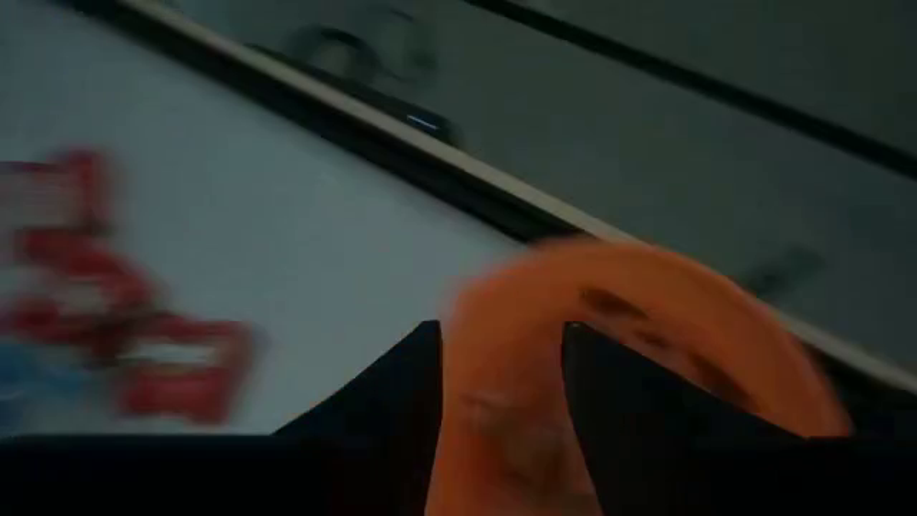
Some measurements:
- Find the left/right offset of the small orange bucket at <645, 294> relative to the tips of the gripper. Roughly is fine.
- 3 inches right
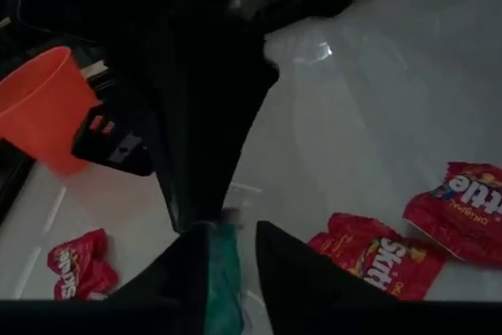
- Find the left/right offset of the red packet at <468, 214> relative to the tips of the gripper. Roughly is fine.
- 5 inches right
